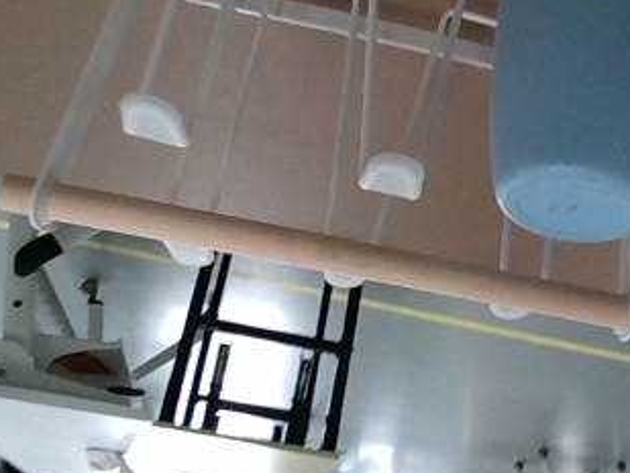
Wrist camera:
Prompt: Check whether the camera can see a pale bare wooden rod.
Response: Yes.

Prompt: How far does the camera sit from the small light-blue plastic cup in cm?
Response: 24.2 cm.

